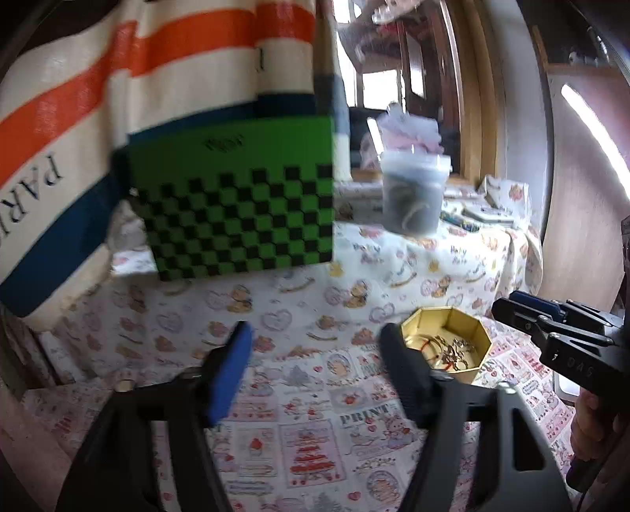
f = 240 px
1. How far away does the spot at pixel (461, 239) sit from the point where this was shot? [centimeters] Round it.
about 28 cm
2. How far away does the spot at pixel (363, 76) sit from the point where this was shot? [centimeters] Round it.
about 62 cm
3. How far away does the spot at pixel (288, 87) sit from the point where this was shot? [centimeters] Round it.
about 24 cm
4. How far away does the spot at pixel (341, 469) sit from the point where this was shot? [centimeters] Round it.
about 16 cm
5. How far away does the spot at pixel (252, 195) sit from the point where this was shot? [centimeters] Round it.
about 19 cm
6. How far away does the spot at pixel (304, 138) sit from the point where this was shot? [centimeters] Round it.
about 17 cm
